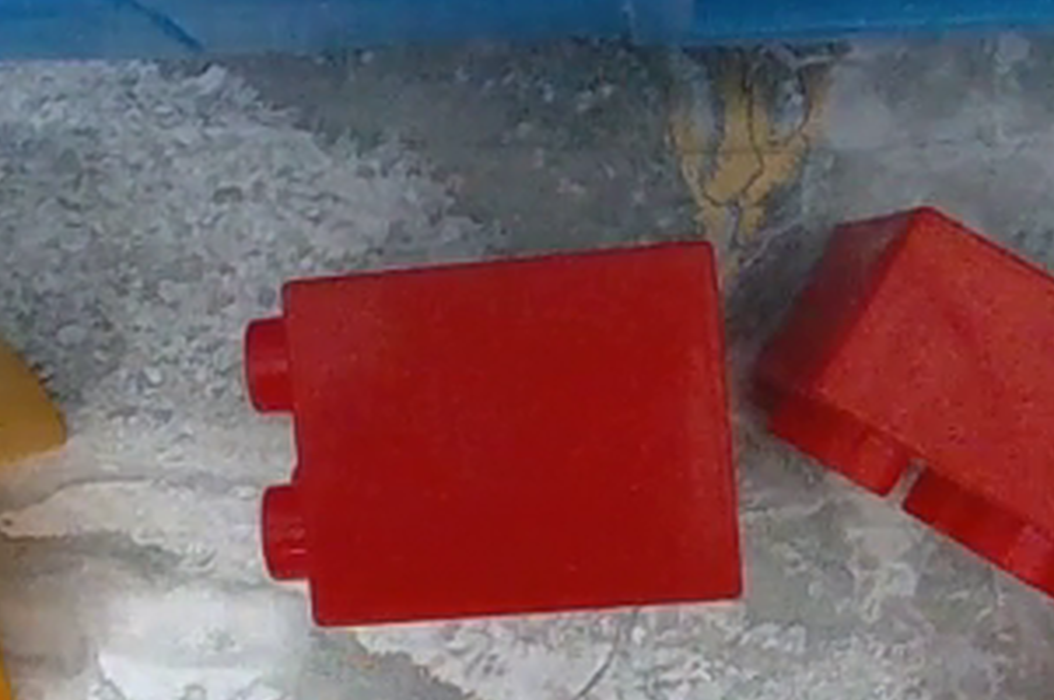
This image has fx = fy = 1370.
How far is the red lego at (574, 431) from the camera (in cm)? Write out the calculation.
Real size ≈ 3.8 cm
Edges: (294, 454), (730, 419)
Size in the image = √((730 − 294)² + (454 − 419)²) = 437 px
Distance from the camera = focal length × real size / size in the image = 1370 × 3.8 / 437 = 11.9 cm
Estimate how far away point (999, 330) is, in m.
0.116
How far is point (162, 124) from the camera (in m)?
0.155
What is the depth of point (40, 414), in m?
0.152
